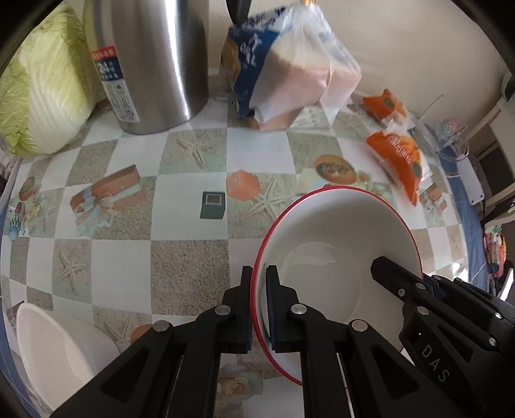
I'm wondering whether the small dark box is less wide than 1 cm.
=> No
Please report the distance between the lens and the small dark box. Tell me briefly.
=> About 16.6 cm from the camera.
